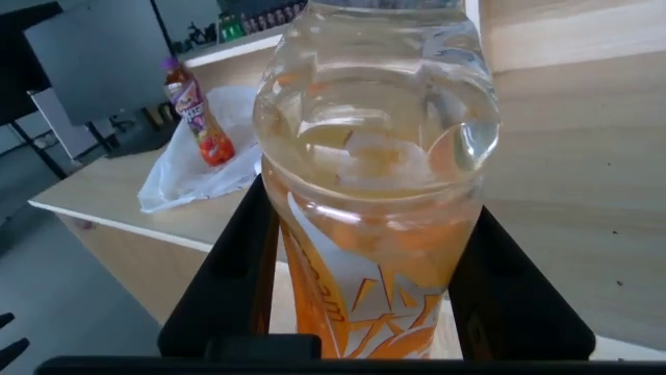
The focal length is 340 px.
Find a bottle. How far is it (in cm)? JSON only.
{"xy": [181, 84], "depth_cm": 63.3}
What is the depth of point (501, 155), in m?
0.418
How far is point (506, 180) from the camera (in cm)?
38.0
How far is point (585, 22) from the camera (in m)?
0.513
